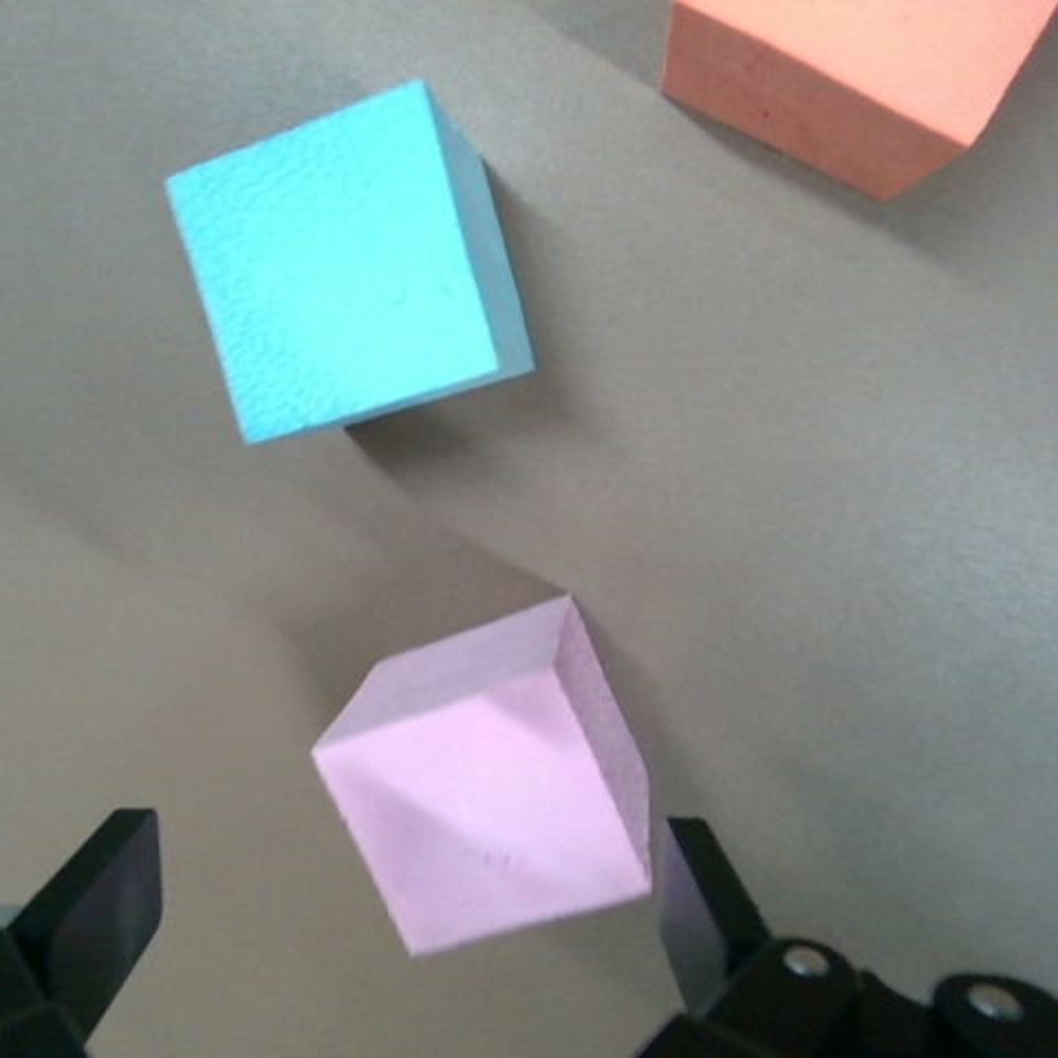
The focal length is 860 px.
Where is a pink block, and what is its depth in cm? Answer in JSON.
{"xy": [481, 765], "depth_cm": 19.6}
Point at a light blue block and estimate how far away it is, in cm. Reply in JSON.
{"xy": [342, 241], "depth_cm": 17.5}
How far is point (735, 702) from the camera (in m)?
0.245
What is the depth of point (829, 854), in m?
0.250
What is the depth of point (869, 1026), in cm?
9.9
